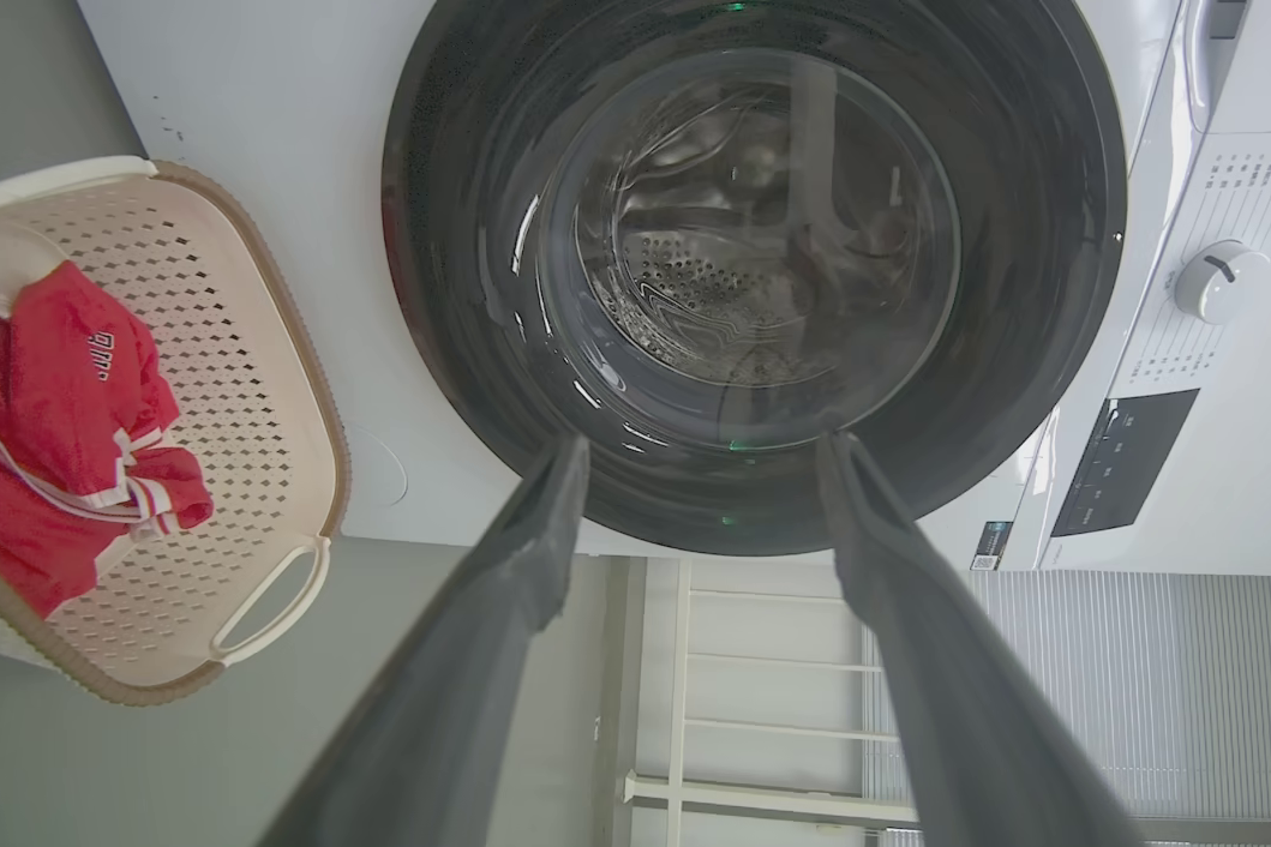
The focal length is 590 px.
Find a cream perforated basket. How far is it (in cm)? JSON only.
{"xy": [148, 226], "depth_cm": 38.6}
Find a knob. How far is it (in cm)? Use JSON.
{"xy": [1215, 286], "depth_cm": 40.6}
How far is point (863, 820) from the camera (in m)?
1.904
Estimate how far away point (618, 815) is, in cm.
197.1
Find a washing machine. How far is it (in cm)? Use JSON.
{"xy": [693, 229], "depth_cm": 47.1}
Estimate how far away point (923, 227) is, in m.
0.423
